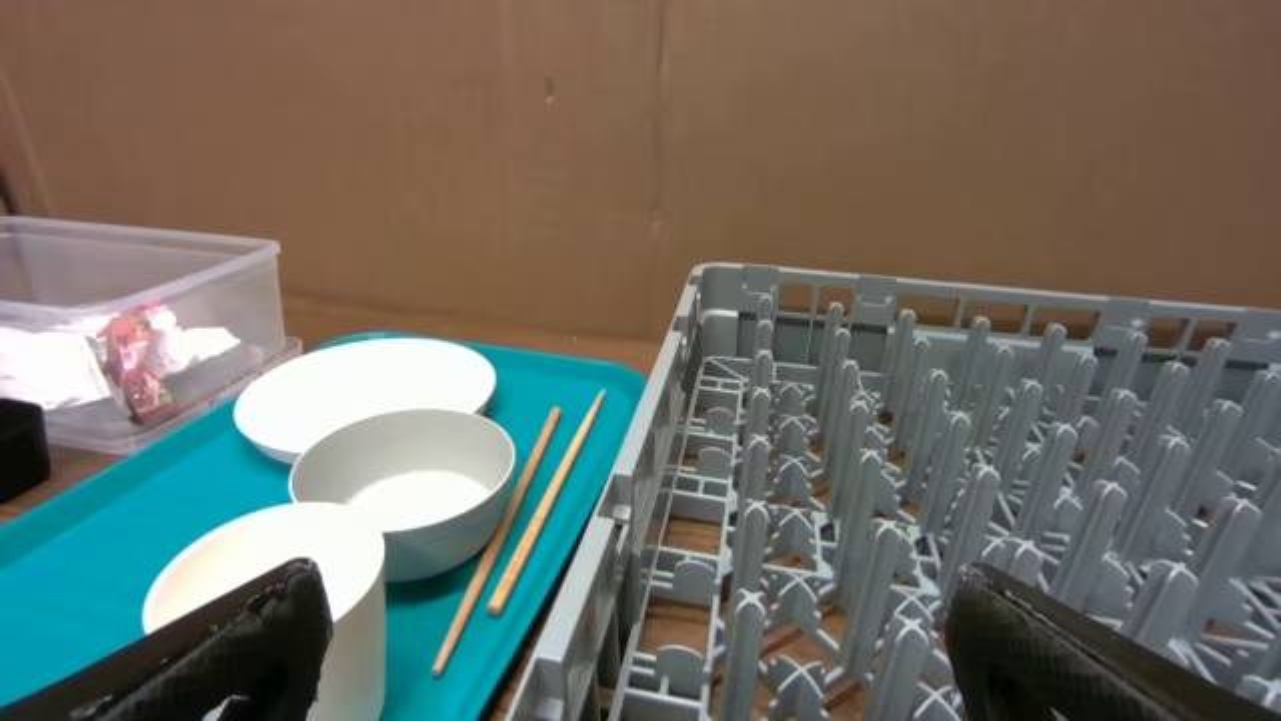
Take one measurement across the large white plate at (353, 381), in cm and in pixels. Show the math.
Real span ≈ 18.2 cm
Edges: (236, 424), (484, 358)
Span in pixels = √((484 - 236)² + (424 - 358)²) = 257 px
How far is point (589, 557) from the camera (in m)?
0.220
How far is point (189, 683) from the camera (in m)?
0.067
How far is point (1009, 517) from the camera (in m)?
0.382
